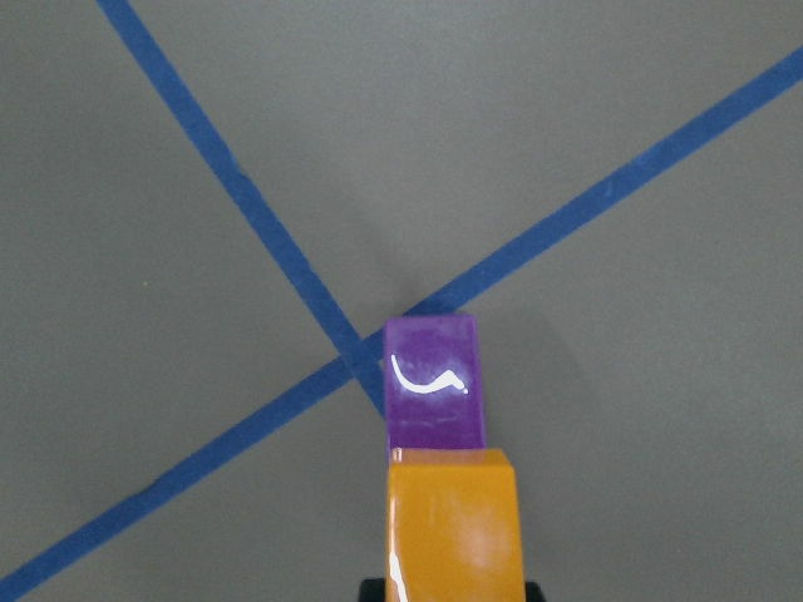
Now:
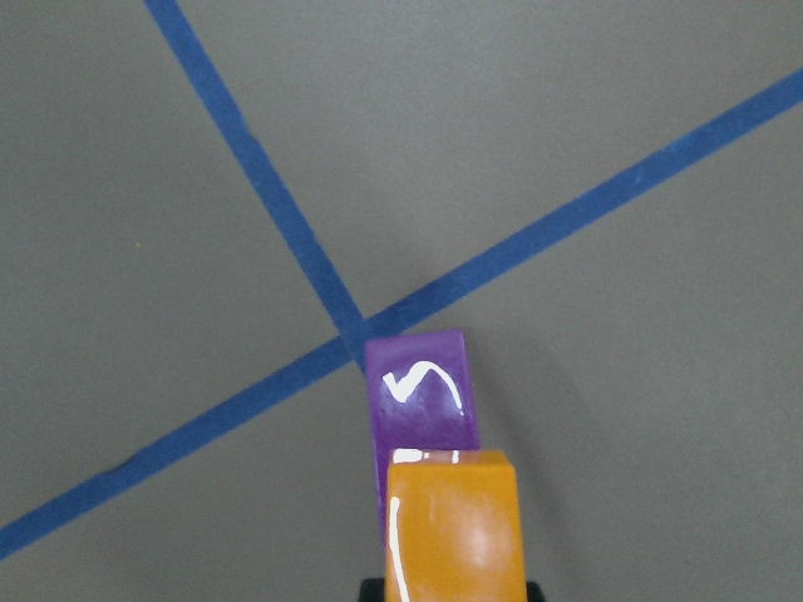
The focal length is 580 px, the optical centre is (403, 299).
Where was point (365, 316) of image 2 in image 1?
[362, 337]
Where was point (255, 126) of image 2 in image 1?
[245, 164]
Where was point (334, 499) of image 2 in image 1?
[346, 506]
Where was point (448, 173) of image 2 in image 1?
[430, 198]
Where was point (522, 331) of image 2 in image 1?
[509, 342]
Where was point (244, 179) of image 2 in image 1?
[238, 216]
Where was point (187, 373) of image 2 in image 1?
[201, 399]
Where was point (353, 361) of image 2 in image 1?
[354, 379]
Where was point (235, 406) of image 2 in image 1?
[248, 427]
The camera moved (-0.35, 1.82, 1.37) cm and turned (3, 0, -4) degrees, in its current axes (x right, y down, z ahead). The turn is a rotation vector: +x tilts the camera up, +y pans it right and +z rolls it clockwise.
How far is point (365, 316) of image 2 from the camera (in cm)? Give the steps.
In image 1: (362, 337)
Lens distortion: small
Without the rotation = (362, 337) rotated by (-3, 0, 4) degrees = (358, 365)
Shift in y = 365 - 316 = 49 px
Pixels from centre = 365 - 299 = 66 px
Depth = (focal length * move down - pixels from centre * move ahead) / shift = (580 * 1.82 - 66 * 1.37) / 49 = (1055.6 - 90.42) / 49 = 965.18 / 49 = 19.7 cm
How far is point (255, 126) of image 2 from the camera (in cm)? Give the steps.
In image 1: (245, 164)
Lens distortion: small
Without the rotation = (245, 164) rotated by (-3, 0, 4) degrees = (255, 185)
Shift in y = 185 - 126 = 59 px
Pixels from centre = 185 - 299 = -114 px
Depth = (focal length * move down - pixels from centre * move ahead) / shift = (580 * 1.82 - (-114) * 1.37) / 59 = (1055.6 - (-156.18)) / 59 = 1211.78 / 59 = 20.5 cm
